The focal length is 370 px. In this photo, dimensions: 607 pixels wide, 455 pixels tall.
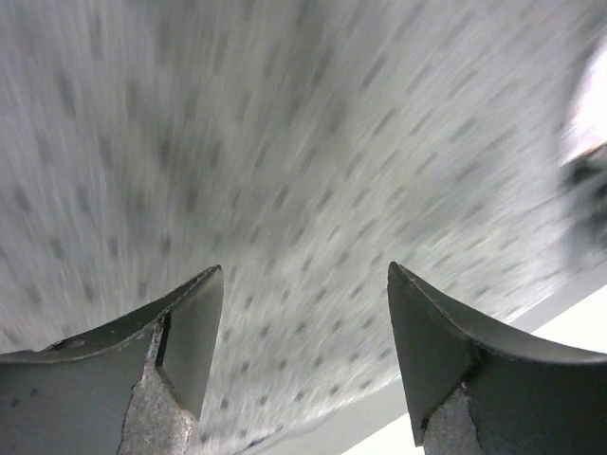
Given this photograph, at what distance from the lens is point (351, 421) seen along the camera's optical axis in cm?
25.3

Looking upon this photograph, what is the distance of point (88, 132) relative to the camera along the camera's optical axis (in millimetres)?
143

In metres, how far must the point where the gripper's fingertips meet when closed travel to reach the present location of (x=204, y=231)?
0.054

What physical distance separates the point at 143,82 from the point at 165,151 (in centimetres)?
2.7

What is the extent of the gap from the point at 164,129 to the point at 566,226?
0.286 meters

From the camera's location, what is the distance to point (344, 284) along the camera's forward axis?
0.212 metres

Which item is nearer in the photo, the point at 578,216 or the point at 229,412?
the point at 229,412

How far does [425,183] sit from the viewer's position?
0.209 m

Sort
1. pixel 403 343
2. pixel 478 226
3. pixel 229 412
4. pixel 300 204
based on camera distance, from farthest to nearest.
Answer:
pixel 478 226, pixel 229 412, pixel 300 204, pixel 403 343

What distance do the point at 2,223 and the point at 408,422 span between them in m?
0.284

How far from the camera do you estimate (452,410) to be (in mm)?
81

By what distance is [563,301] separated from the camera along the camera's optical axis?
0.314 metres

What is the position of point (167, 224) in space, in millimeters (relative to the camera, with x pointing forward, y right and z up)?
(164, -62, 2)

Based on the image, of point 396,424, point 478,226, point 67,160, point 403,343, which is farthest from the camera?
point 396,424

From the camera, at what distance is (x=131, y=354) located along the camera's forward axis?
0.075 m

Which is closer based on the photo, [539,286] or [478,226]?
[478,226]

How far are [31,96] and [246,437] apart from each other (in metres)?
0.209

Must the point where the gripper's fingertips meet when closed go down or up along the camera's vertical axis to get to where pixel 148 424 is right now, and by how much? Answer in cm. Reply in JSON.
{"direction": "down", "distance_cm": 2.5}

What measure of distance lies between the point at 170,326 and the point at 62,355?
0.029 m

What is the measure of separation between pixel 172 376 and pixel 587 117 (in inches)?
11.56

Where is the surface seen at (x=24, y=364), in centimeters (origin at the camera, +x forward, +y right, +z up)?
(5.0, -3.9, -1.8)

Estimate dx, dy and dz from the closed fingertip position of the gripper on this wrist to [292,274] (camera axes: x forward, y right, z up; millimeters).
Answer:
(46, -7, -5)

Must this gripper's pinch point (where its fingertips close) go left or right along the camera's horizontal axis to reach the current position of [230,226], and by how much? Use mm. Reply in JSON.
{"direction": "left", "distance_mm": 35}

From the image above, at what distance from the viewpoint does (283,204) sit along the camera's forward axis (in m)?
0.180

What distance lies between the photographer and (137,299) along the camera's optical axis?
17.0 centimetres

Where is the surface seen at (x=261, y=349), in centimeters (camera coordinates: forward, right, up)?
(20.4, -2.6, -6.6)
